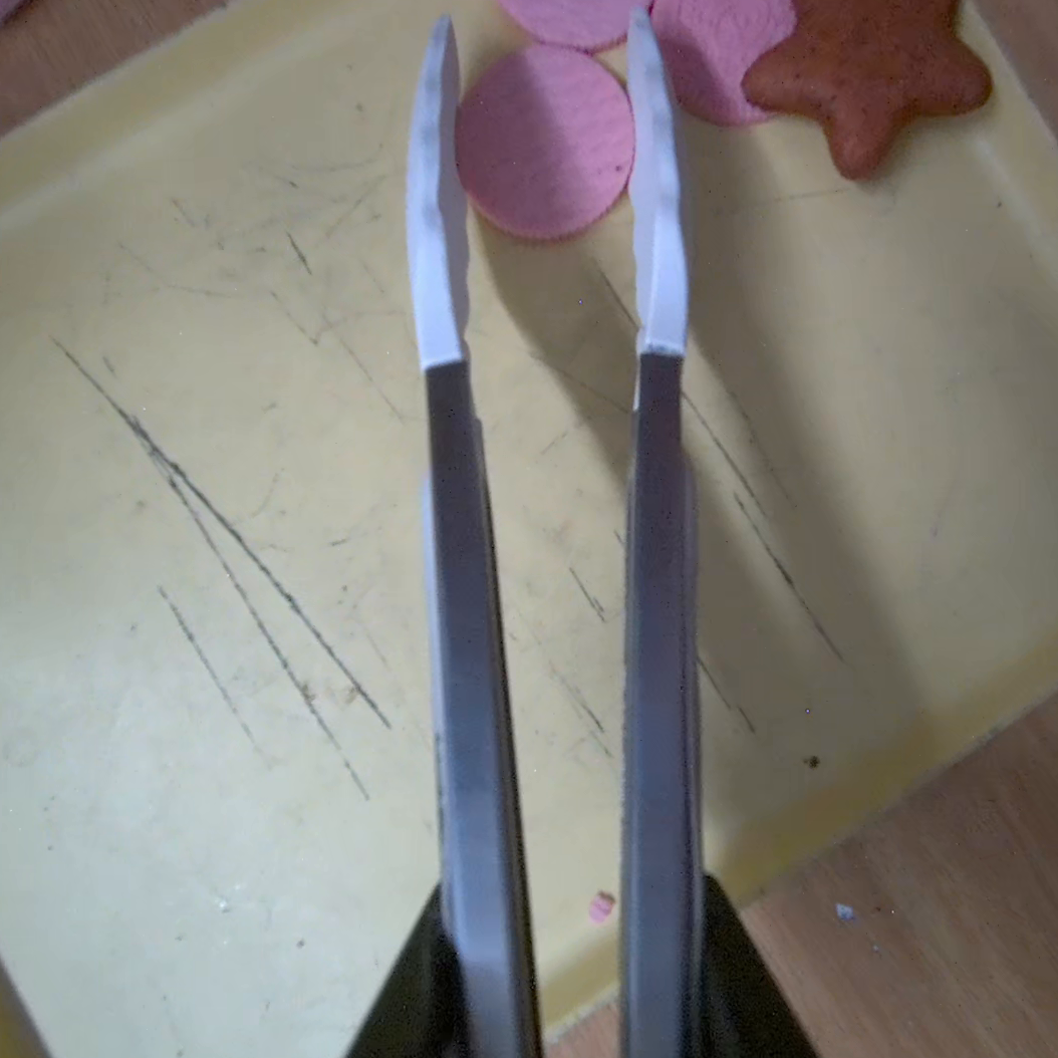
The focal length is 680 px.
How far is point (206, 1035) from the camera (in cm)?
15.1
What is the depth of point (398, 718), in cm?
15.5
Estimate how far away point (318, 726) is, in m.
0.15
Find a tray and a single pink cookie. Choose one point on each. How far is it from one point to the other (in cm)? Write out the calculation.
Tray: at (107, 665), depth ≈ 15.5 cm
Single pink cookie: at (546, 146), depth ≈ 16.1 cm
Gap across the image ≈ 15.3 cm
Depth gap = 16.1 - 15.5 = 0.6 cm
Distance = √(gap across the image² + depth gap²) = √(15.3² + 0.6²) = 15.3 cm
